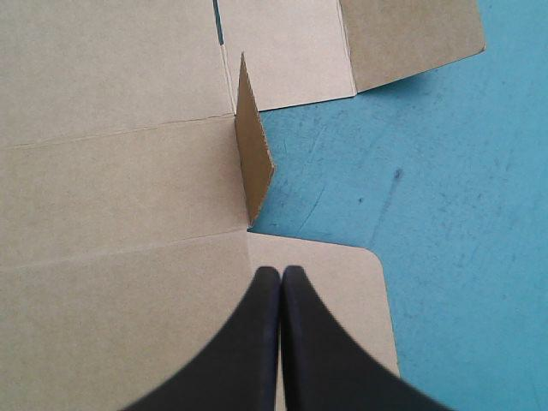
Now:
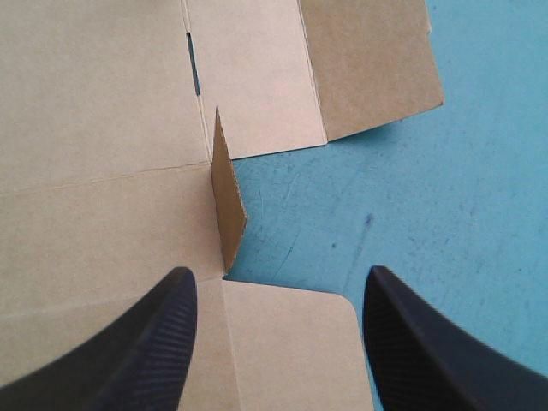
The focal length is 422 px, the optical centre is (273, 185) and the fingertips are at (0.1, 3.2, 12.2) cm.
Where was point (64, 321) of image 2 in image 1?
[92, 269]
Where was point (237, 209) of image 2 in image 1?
[264, 159]
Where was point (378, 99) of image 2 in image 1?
[413, 46]
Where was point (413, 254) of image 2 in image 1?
[444, 210]
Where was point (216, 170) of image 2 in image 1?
[241, 121]
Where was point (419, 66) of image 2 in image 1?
[459, 9]
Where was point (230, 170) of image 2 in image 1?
[257, 120]
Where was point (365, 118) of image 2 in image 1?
[398, 67]
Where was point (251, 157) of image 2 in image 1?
[276, 109]
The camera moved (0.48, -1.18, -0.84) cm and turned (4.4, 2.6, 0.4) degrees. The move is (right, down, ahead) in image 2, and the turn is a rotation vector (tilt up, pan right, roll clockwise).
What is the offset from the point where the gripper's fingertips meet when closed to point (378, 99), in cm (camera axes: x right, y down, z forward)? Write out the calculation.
Same point in image 1: (413, 46)
Lens distortion: small
Without the rotation = (413, 46) rotated by (-4.4, -2.6, -0.4) degrees = (388, 82)
Shift in y = 82 - 99 = -17 px
Pixels from centre = 82 - 185 = -103 px
Depth = (focal length * move down - pixels from centre * move ahead) / shift = (422 * (-1.18) - (-103) * (-0.84)) / (-17) = (-497.96 - 86.52) / (-17) = -584.48 / (-17) = 34.4 cm
Right of the camera = (x - centre x) * depth / focal length = (378 - 273) * 34.4 / 422 = 8.6 cm
Down from the camera = (y - centre y) * depth / focal length = (99 - 185) * 34.4 / 422 = -7.0 cm
From the fingertips = (right, down, depth) - fingertips = (8.6, -7.0, 34.4) - (0.1, 3.2, 12.2) = (8.5, -10.2, 22.2) cm
Between the fingers? no
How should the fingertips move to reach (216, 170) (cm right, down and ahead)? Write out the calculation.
Same point in image 1: (241, 121)
Lens distortion: small
Without the rotation = (241, 121) rotated by (-4.4, -2.6, -0.4) degrees = (222, 154)
Shift in y = 154 - 170 = -16 px
Pixels from centre = 154 - 185 = -31 px
Depth = (focal length * move down - pixels from centre * move ahead) / shift = (422 * (-1.18) - (-31) * (-0.84)) / (-16) = (-497.96 - 26.04) / (-16) = -524 / (-16) = 32.8 cm
Right of the camera = (x - centre x) * depth / focal length = (216 - 273) * 32.8 / 422 = -4.4 cm
Down from the camera = (y - centre y) * depth / focal length = (170 - 185) * 32.8 / 422 = -1.2 cm
From the fingertips = (right, down, depth) - fingertips = (-4.4, -1.2, 32.8) - (0.1, 3.2, 12.2) = (-4.5, -4.4, 20.6) cm
Between the fingers? no
